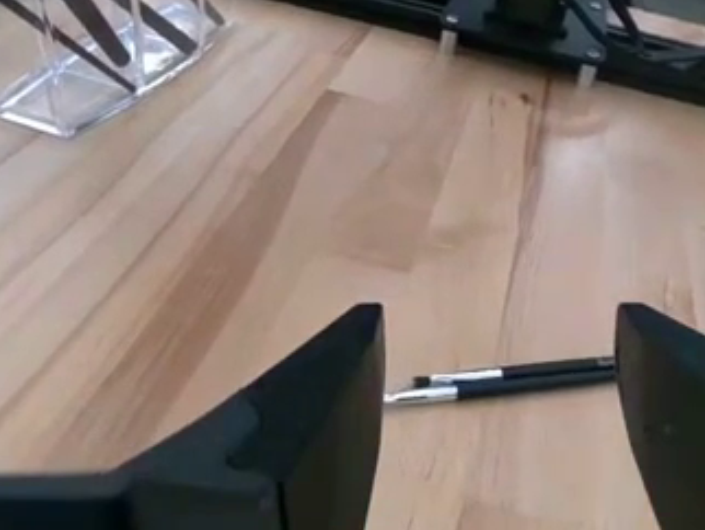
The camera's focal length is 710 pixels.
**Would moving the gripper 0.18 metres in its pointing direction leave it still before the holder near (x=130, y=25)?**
Yes

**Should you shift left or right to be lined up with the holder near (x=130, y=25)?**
Left

